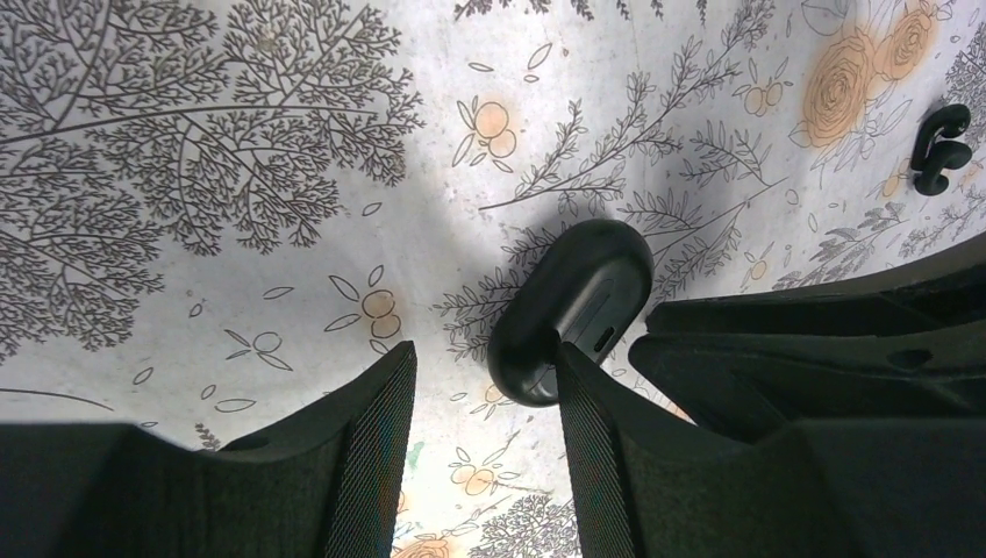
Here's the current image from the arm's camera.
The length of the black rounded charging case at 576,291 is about 2.6 in.
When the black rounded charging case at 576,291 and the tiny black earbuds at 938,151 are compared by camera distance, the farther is the tiny black earbuds.
